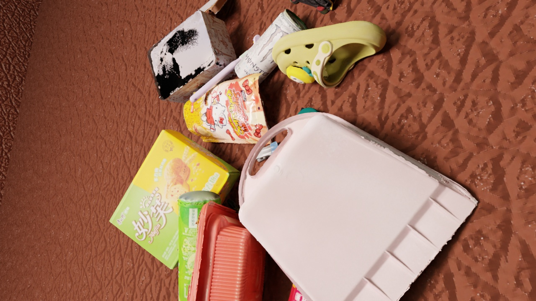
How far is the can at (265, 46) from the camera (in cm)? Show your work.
Edge pixels: (297, 16), (239, 78)
Physical size across the view ≈ 15.5 cm
Apparent size = √((297 - 239)² + (78 - 16)²) = 85 px
Focal length ≈ 380 px
Distance from the camera = focal length × physical size / apparent size = 380 × 15.5 / 85 = 69.3 cm
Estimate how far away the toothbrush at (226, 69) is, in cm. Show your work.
Edge pixels: (190, 102), (260, 36)
Physical size across the view ≈ 18.4 cm
Apparent size = √((260 - 190)² + (102 - 36)²) = 96 px
Distance from the camera = focal length × physical size / apparent size = 380 × 18.4 / 96 = 72.8 cm
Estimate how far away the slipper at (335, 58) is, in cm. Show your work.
Edge pixels: (272, 57), (386, 36)
Physical size across the view ≈ 17.7 cm
Apparent size = √((386 - 272)² + (57 - 36)²) = 116 px
Distance from the camera = focal length × physical size / apparent size = 380 × 17.7 / 116 = 58.0 cm
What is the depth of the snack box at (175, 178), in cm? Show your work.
Edge pixels: (204, 148), (139, 246)
Physical size across the view ≈ 22.0 cm
Apparent size = √((204 - 139)² + (246 - 148)²) = 118 px
Distance from the camera = focal length × physical size / apparent size = 380 × 22.0 / 118 = 70.8 cm
